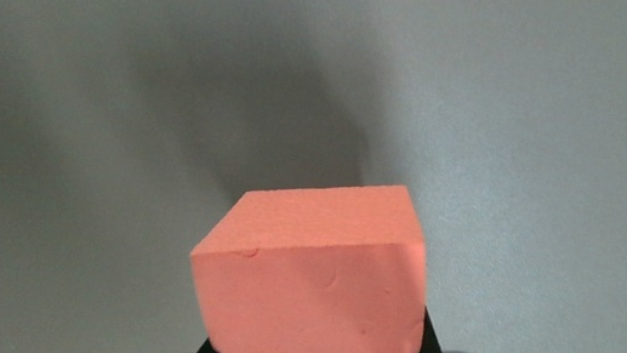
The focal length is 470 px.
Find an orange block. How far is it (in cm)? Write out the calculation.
Position in the image: (311, 274)
Edges: (203, 320), (423, 312)
Span in pixels = sqrt((423 - 203)**2 + (320 - 312)**2) = 220 px
Physical span ~ 5.8 cm
Distance from the camera = focal length * physical span / span in pixels = 470 * 5.8 / 220 = 12.4 cm
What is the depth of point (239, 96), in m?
0.240
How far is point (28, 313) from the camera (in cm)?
25.1
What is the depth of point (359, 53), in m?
0.237
